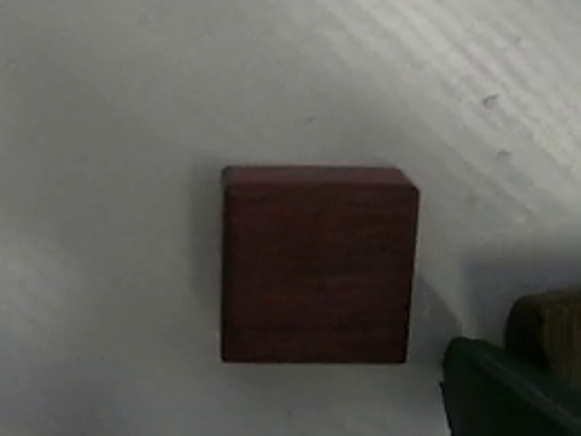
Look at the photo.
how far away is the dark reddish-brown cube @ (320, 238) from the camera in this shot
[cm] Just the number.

13.0

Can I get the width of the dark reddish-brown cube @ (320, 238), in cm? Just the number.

2.9

